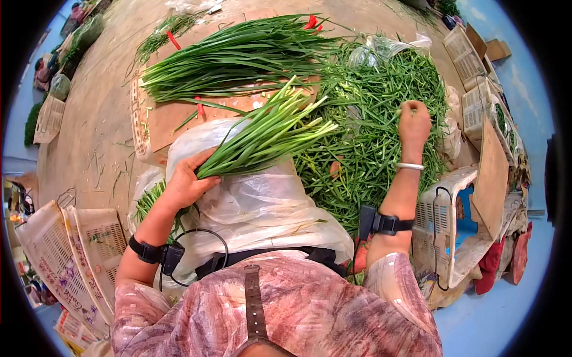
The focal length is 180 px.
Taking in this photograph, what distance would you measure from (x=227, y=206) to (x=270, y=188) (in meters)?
0.099

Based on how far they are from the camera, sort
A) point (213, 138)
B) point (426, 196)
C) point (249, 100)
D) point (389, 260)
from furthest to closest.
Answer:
point (426, 196) > point (249, 100) > point (213, 138) > point (389, 260)

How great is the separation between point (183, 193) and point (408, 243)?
1.363ft

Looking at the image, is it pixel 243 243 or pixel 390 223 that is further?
pixel 243 243

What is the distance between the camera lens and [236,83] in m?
0.403

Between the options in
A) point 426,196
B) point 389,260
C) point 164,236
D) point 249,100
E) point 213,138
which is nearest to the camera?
point 389,260

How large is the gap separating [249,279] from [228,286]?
0.031 meters

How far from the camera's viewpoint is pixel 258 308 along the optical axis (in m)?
0.176

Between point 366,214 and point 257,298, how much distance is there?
25.0 cm

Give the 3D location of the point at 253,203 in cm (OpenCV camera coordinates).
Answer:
(-5.3, 4.5, 35.0)

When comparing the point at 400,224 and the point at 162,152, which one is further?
the point at 162,152

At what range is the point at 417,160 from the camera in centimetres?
26.7

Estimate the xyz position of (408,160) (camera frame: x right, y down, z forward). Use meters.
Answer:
(0.236, -0.037, 0.276)

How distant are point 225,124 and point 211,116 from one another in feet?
0.281

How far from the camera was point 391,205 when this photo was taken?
0.299 meters

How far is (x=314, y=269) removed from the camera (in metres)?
0.232

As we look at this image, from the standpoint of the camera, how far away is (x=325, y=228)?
39.4cm

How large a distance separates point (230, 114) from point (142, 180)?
2.236ft

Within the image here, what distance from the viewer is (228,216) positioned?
0.357m

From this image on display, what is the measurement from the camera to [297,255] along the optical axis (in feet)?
1.106

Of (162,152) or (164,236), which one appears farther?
(162,152)

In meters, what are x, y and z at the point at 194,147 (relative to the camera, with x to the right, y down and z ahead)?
(-0.177, -0.068, 0.339)

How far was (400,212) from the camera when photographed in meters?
0.278
